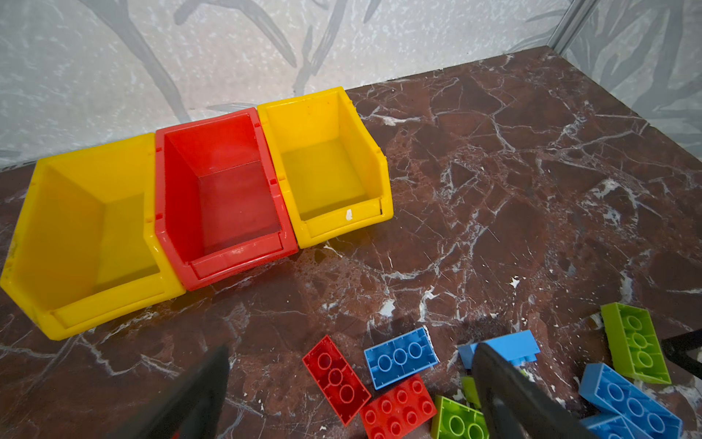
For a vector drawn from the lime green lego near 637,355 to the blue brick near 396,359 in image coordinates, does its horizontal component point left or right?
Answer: left
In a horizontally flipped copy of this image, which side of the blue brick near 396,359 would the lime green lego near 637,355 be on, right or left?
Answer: left
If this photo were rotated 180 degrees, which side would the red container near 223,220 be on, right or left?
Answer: right
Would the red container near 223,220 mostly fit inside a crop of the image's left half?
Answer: yes
